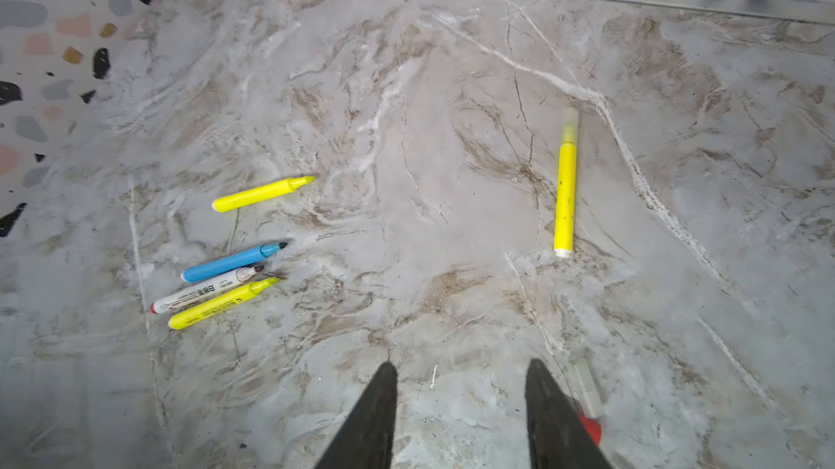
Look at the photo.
Left or right: which lateral move takes the gripper away from the yellow pen near (247, 291)?
right
Which horizontal direction, as seen in the wrist camera image, should the blue pen near (257, 254) be moved so it's aligned with the gripper?
right
would the gripper's fingertips end up beyond the blue pen near (257, 254) after going 30cm forward?
yes
